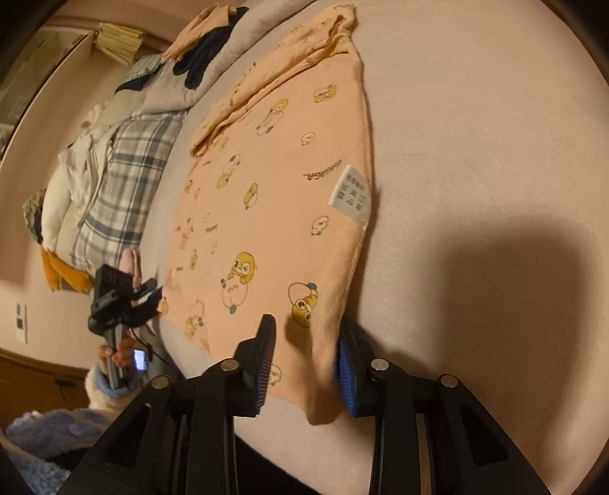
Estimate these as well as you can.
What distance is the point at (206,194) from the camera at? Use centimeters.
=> 27.7cm
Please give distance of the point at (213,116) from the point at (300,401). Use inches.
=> 16.9in
